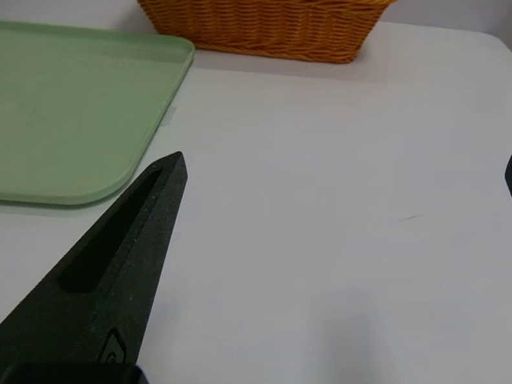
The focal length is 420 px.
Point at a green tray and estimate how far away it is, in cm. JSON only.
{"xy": [30, 101], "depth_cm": 35.2}
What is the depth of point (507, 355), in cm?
21.9
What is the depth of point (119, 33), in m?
0.458
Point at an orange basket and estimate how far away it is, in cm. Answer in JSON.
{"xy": [306, 19], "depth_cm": 43.0}
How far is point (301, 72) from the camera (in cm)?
45.1
